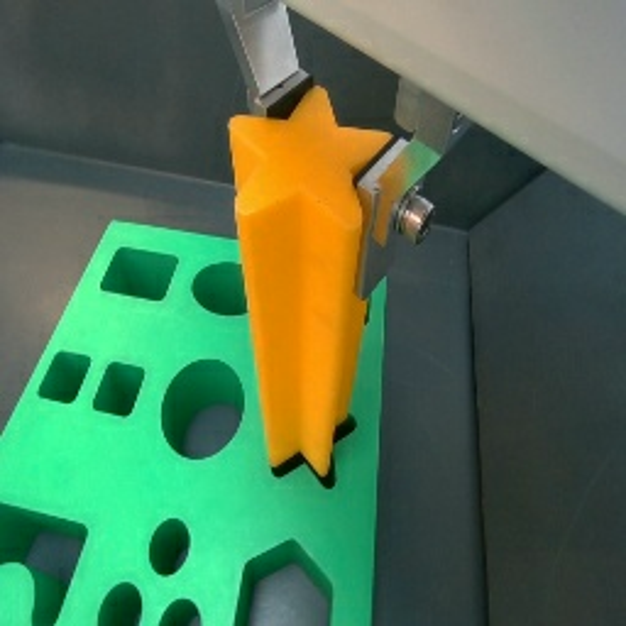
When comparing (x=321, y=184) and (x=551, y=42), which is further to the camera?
(x=321, y=184)

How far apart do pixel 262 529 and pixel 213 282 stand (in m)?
0.155

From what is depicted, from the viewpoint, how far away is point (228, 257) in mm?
298

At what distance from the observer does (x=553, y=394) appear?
249 mm

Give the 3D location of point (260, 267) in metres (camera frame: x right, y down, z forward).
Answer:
(-0.014, -0.011, 0.120)

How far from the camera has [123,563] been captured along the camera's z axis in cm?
20.1

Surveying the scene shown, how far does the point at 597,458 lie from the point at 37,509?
12.54 inches

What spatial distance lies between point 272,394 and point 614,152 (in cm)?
13.2

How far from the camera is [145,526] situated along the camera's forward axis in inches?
8.23

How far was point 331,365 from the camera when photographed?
5.79 inches

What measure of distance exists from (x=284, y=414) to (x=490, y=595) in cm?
16.4

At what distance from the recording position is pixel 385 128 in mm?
348

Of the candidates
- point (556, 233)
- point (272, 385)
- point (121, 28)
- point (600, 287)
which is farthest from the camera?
point (121, 28)

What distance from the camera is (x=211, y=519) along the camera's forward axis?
0.694ft

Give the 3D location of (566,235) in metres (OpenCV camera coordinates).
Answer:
(0.196, -0.044, 0.285)

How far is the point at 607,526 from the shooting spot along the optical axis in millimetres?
201

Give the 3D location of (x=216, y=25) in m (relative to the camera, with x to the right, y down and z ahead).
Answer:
(-0.077, -0.185, 0.325)

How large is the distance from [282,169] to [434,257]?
11.33 inches

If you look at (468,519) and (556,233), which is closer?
(468,519)

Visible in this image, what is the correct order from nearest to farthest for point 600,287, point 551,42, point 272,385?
point 551,42
point 272,385
point 600,287

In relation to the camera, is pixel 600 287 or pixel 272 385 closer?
pixel 272 385

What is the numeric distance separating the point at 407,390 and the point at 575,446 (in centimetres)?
11.4

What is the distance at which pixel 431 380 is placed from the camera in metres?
0.309
